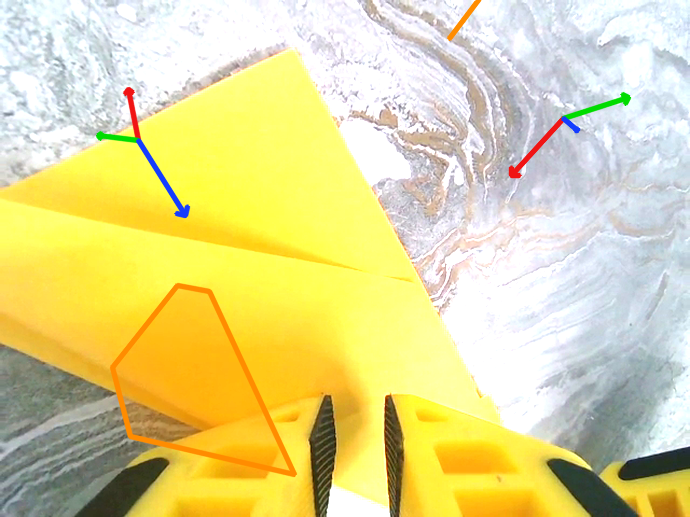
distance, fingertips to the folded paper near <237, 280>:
4 centimetres
